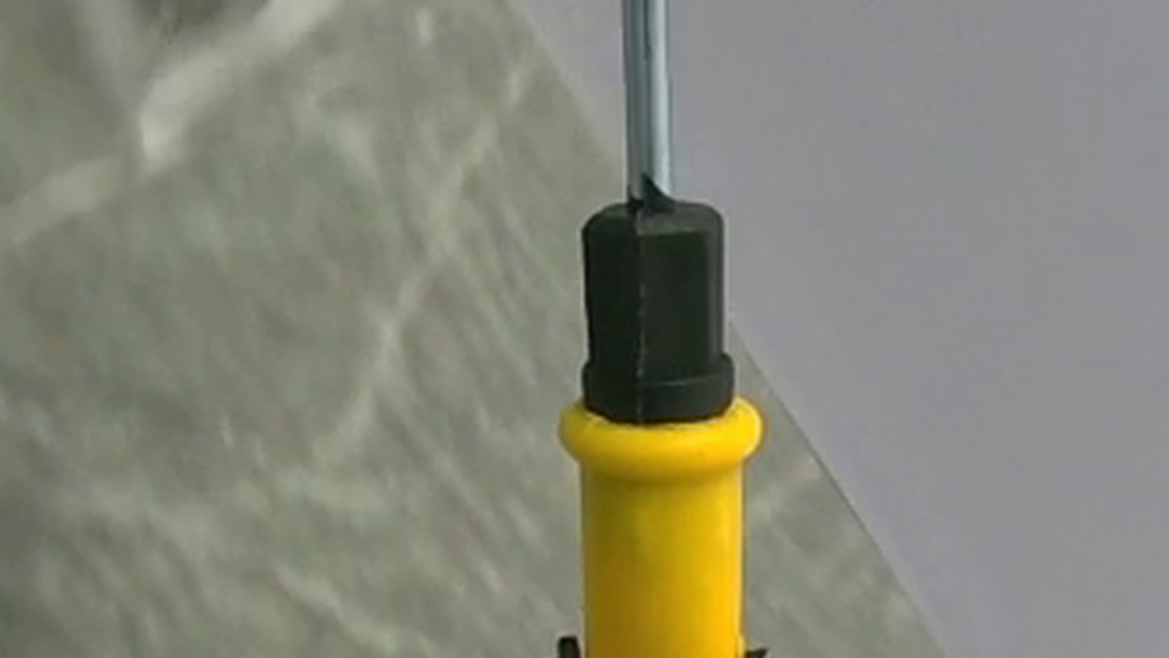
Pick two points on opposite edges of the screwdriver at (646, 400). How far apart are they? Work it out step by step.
Physical span ≈ 1.4 cm
Edges: (583, 398), (748, 404)
Span in pixels = sqrt((748 - 583)^2 + (404 - 398)^2) = 165 px
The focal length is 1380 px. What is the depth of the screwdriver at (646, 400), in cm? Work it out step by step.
Distance = focal length * physical span / span in pixels = 1380 * 1.4 / 165 = 11.7 cm
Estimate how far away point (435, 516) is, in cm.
42.0
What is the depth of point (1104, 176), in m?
0.637
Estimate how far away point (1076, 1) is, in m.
0.603
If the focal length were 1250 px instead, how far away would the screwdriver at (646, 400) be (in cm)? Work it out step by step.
Distance = focal length * physical span / span in pixels = 1250 * 1.4 / 165 = 10.6 cm
